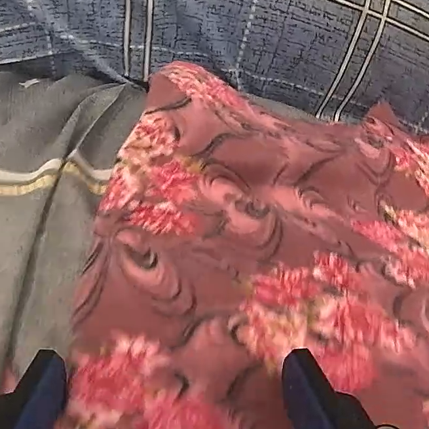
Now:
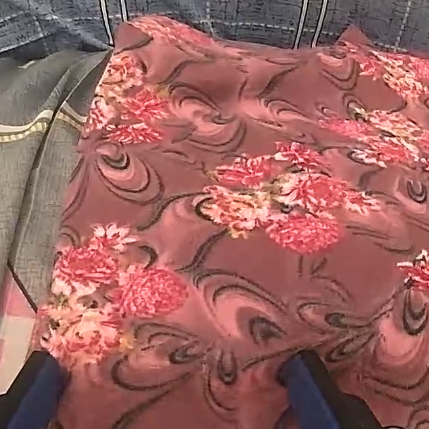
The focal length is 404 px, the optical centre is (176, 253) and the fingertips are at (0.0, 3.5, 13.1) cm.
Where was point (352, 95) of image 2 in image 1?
[383, 192]
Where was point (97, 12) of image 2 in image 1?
[118, 38]
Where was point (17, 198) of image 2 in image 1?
[18, 274]
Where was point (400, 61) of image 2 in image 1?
out of view
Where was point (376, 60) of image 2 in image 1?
[411, 153]
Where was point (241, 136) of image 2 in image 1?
[277, 239]
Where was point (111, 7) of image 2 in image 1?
[134, 36]
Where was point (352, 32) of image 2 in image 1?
[382, 107]
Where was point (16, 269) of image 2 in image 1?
[15, 363]
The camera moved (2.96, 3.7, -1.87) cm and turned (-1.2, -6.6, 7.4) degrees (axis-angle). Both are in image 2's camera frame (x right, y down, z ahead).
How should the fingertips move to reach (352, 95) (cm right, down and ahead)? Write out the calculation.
Match in image 1: (383, 192)
Lens distortion: large, but it has little effect on this depth
With the camera's turn undone = (383, 192) rotated by (1.2, 6.6, -7.4) degrees = (435, 148)
Shift in x = 435 − 352 = 83 px
Pixels from centre = 435 − 176 = 259 px
Depth = (focal length × move right − pixels from centre × move ahead) / shift = (404 × 2.96 − 259 × (-1.87)) / 83 = (1195.84 − (-484.33)) / 83 = 1680.17 / 83 = 20.2 cm
Right of the camera ≈ 10.0 cm
Down from the camera ≈ -9.0 cm
Offset = (right, down, depth) − fingertips = (10.0, -9.0, 20.2) − (0.0, 3.5, 13.1) = (10.0, -12.5, 7.1) cm
Would the fingertips close on that exact spot? no
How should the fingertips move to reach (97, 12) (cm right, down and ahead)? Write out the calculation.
Match in image 1: (118, 38)
Lens distortion: too large to triangulate
Estimated depth ≈ 25.1 cm
Right of the camera ≈ -5.7 cm
Down from the camera ≈ -17.5 cm
Offset = (right, down, depth) − fingertips = (-5.7, -17.5, 25.1) − (0.0, 3.5, 13.1) = (-5.7, -21.0, 12.0) cm
Would the fingertips close on that exact spot? no
